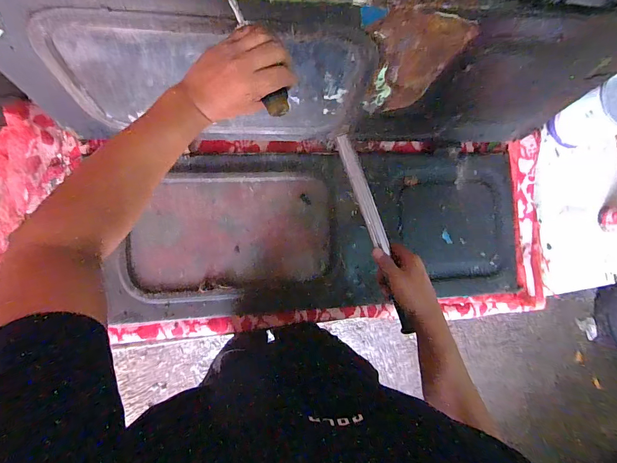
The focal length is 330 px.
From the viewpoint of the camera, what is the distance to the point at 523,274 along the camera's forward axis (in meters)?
0.837

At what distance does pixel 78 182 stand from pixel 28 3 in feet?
0.768

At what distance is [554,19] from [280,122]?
51.8 centimetres

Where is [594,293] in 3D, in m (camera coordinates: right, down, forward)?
(1.330, 0.286, 1.539)

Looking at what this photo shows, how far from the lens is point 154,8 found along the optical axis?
38.8 centimetres

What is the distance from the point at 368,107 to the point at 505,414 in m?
1.646

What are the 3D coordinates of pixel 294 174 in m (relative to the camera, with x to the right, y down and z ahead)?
(-0.032, -0.129, 0.751)

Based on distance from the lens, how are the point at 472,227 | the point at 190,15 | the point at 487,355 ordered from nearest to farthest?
the point at 190,15
the point at 472,227
the point at 487,355

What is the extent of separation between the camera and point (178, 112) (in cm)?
36.7

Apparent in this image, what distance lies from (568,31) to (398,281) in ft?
1.801

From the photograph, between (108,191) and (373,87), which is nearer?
(108,191)

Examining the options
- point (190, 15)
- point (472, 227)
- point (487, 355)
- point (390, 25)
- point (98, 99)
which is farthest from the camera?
point (487, 355)

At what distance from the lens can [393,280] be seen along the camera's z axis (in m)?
0.499

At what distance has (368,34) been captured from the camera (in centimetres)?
45.7

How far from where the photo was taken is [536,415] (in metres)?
1.570

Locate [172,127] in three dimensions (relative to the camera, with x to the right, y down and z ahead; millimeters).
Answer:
(-152, -116, 369)

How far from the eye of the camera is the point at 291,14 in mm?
413

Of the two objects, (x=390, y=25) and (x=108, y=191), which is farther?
(x=390, y=25)

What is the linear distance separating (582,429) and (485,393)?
533 mm

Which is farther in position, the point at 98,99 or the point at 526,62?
the point at 526,62

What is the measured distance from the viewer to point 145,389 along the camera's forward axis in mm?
1288

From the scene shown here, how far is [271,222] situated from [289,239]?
0.055 meters

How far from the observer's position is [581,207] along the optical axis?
2.963 feet
